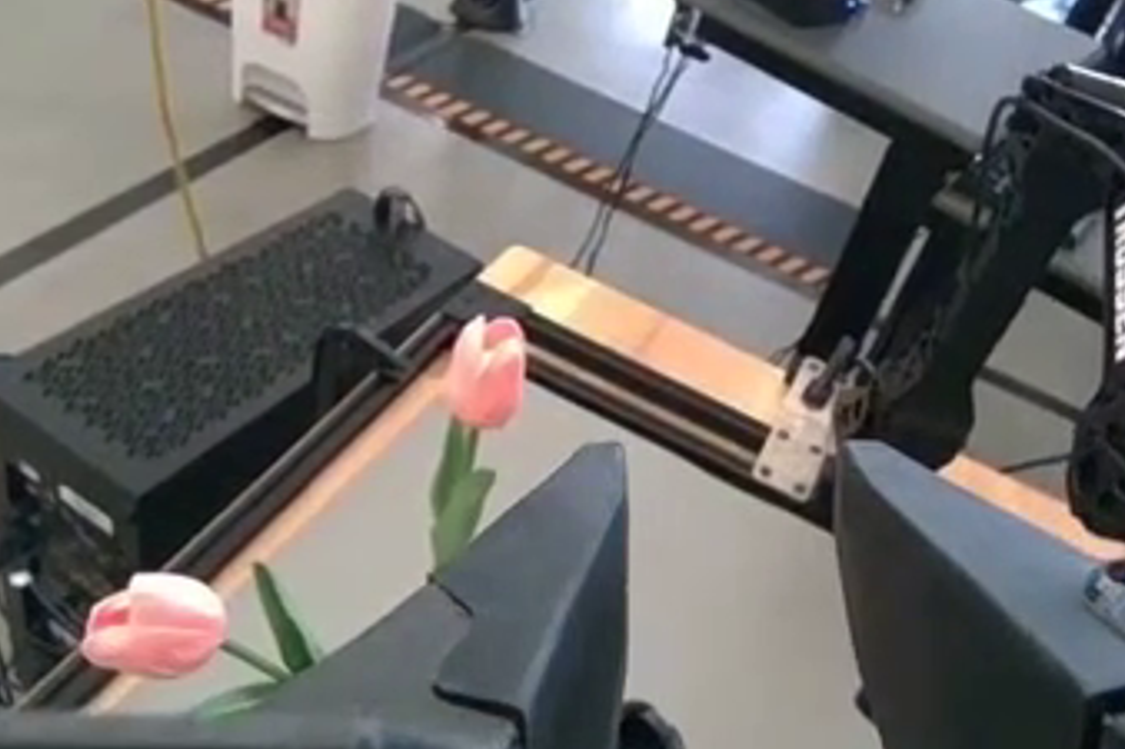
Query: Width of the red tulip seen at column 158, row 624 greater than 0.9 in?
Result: yes
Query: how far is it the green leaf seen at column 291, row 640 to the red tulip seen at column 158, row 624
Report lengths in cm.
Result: That's roughly 8.5 cm.
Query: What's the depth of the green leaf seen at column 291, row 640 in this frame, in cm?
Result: Looks like 41.4 cm.
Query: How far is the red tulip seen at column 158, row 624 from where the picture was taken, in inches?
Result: About 13.2 in.
